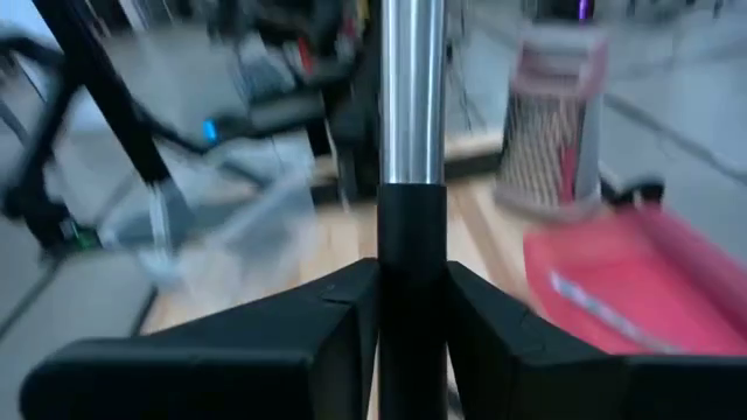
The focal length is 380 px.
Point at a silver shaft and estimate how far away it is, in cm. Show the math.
Pixel: (413, 23)
Edge pixels: (383, 91), (442, 92)
Size in the image = √((442 - 383)² + (92 - 91)²) = 59 px
Physical size ≈ 1.4 cm
Distance from the camera = focal length · physical size / size in the image = 380 · 1.4 / 59 = 9.0 cm
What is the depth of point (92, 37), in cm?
52.1
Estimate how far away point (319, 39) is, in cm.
37.7
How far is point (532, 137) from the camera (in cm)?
53.4
